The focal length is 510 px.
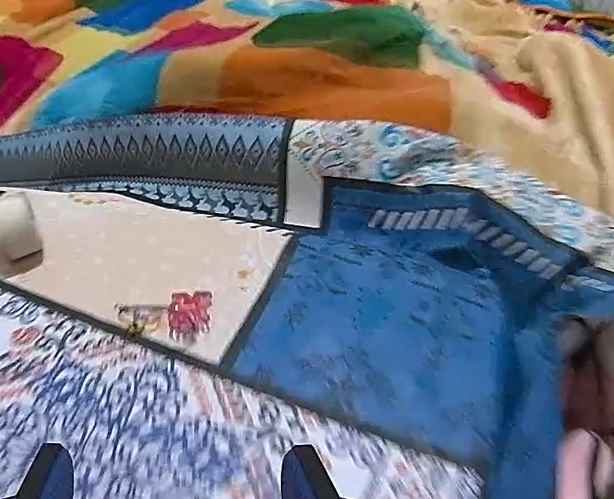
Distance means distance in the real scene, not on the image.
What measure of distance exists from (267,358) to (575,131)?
0.352 metres

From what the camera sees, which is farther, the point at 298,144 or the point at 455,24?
the point at 455,24

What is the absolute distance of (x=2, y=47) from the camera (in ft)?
1.684

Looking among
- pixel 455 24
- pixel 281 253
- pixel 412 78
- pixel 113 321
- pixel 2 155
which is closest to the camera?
pixel 113 321

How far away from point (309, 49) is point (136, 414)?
1.013 feet

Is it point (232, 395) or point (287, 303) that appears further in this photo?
point (287, 303)

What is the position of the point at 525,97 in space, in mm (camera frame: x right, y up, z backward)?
(218, 151, -446)

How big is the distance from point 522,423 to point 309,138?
0.229 m

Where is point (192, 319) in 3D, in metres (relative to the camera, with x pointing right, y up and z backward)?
(-0.057, -0.035, -0.245)

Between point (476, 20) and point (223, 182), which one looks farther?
point (476, 20)

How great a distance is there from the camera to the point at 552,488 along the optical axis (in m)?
0.202

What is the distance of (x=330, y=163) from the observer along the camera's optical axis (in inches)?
13.58

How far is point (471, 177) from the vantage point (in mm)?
325

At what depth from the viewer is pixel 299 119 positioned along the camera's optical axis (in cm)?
36.2

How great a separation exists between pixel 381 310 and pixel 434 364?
0.130 ft

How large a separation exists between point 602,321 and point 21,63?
626mm

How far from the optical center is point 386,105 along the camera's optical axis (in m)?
0.357

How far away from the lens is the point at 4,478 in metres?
0.172

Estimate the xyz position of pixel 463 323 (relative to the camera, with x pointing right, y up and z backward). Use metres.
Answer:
(0.083, -0.035, -0.254)

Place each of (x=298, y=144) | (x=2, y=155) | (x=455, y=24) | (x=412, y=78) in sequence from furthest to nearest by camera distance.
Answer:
(x=455, y=24) > (x=2, y=155) > (x=412, y=78) > (x=298, y=144)

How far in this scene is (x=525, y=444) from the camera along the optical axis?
20.9 cm

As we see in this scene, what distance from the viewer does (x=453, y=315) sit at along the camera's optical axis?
0.258m

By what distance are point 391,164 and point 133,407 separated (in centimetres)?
22.5
